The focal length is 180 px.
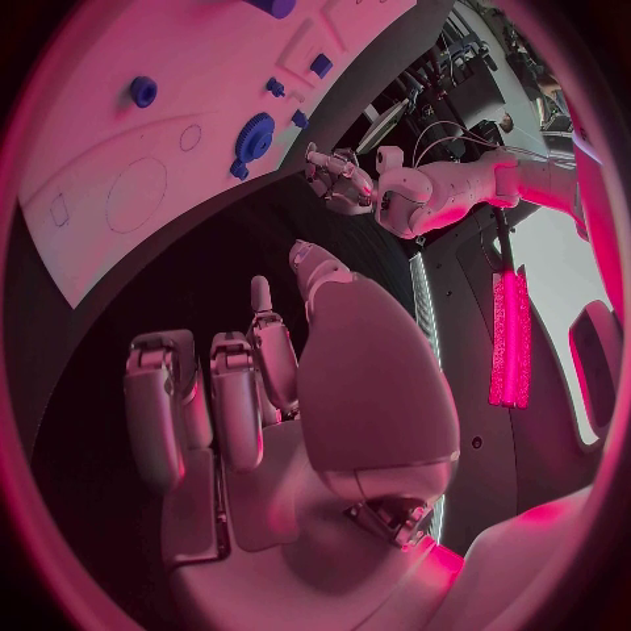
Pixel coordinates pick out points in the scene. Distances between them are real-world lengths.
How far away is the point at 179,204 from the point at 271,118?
0.14 meters

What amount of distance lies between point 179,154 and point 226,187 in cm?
13.1

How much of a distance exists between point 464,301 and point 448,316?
0.677 ft

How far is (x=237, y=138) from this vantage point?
16.8 cm

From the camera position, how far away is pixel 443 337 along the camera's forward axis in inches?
57.65

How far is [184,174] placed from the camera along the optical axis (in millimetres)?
139

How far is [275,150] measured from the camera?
27.6cm

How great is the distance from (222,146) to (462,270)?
2.27 metres

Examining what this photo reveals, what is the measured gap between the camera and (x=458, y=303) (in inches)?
57.15

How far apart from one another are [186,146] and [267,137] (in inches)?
4.50

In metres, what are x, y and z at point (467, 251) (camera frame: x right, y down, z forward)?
(1.817, -0.591, 1.527)

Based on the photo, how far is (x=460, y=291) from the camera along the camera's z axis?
1.47m

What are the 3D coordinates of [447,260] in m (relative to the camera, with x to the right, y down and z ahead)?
(1.707, -0.543, 1.780)

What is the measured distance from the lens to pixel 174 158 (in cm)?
11.0

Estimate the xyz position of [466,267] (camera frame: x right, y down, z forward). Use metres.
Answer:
(1.724, -0.425, 1.491)

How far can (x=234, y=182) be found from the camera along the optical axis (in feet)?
0.80

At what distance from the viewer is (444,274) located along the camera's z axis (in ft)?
5.75
